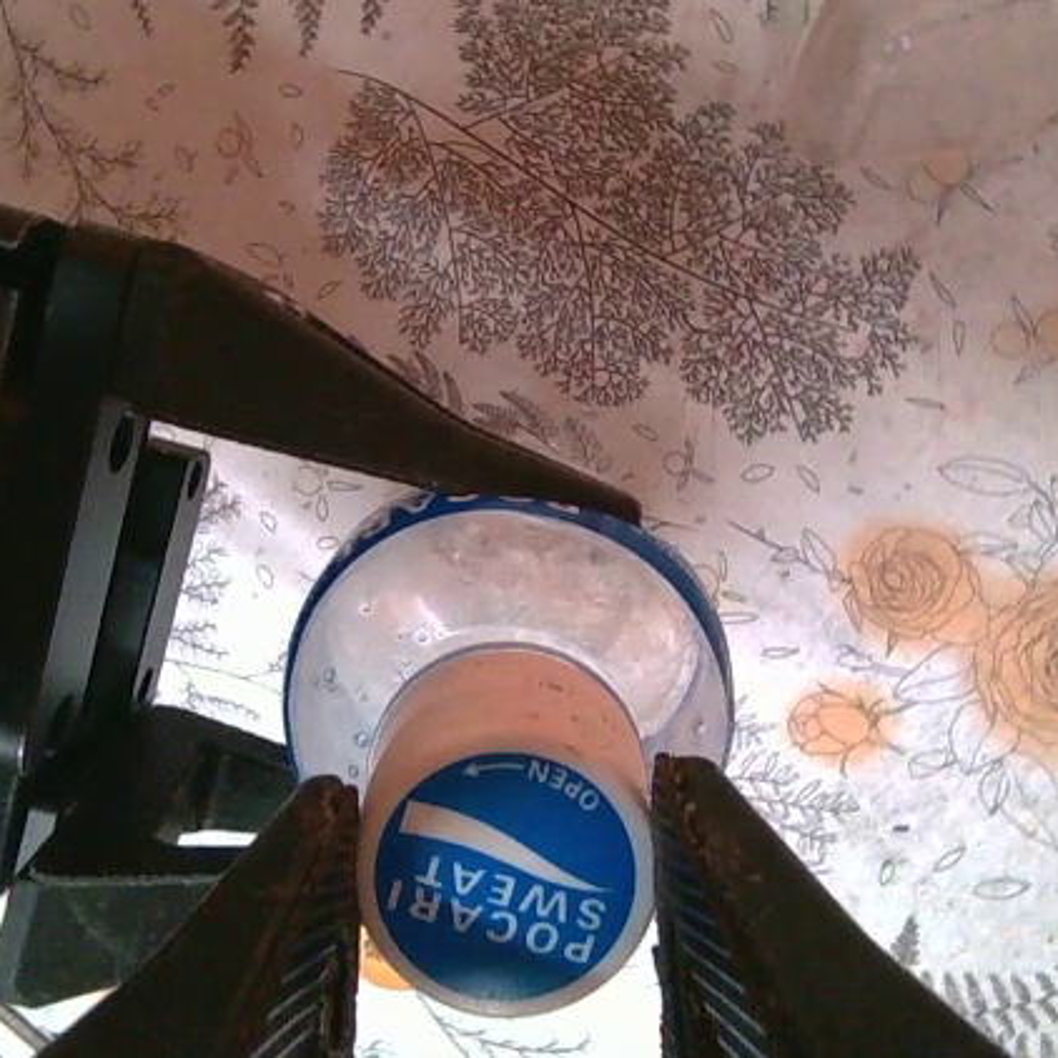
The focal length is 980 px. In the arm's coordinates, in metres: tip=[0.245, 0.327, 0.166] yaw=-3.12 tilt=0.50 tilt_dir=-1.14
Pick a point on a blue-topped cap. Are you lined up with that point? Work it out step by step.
Blue-topped cap: pixel (505, 886)
Spot straight below the gripper: (503, 817)
Error right in the image ≈ 0.002 m
Error up in the image ≈ -0.002 m
Image right, in the arm's axes = (cos(yaw), sin(yaw)) = (cos(-3.12), sin(-3.12)) = (-1.000, -0.022)
Image up, in the arm's axes = (-sin(yaw), cos(yaw)) = (0.022, -1.000)
Move = error right × image right + error up × image up = 0.002 × (-1.000, -0.022) + (-0.002) × (0.022, -1.000) = (-0.002, 0.002) m
Goal = tip + move = (0.245, 0.327) + (-0.002, 0.002) = (0.243, 0.329) m
Length of the move = √((-0.002)² + 0.002²) = 0.003 m
Lined up (within 0.02 m)? 0.003 < 0.02, so yes
